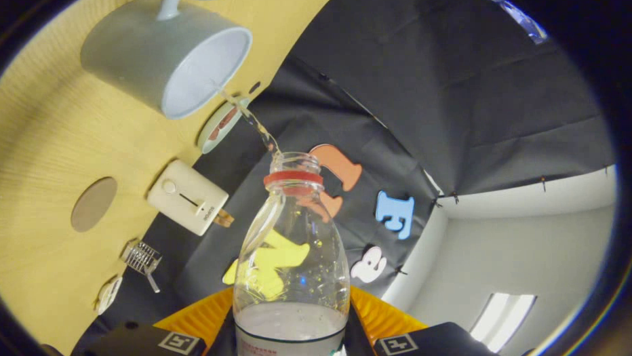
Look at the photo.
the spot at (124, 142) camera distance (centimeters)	19.6
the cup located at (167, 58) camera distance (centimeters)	6.3
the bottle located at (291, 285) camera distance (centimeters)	8.2
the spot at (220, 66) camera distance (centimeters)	11.3
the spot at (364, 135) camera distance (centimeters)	112.0
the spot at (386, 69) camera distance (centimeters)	85.6
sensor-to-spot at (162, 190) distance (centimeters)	37.2
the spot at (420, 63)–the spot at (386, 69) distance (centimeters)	16.7
